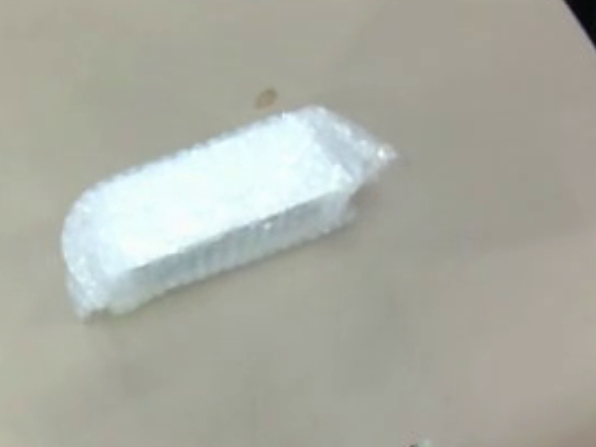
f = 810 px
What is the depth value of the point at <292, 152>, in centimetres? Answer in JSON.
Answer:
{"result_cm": 42.3}
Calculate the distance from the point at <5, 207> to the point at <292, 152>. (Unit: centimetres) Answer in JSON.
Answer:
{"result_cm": 18.7}
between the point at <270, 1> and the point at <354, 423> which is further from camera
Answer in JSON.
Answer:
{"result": "point at <270, 1>"}
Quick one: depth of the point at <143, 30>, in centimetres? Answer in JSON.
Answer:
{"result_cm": 52.4}
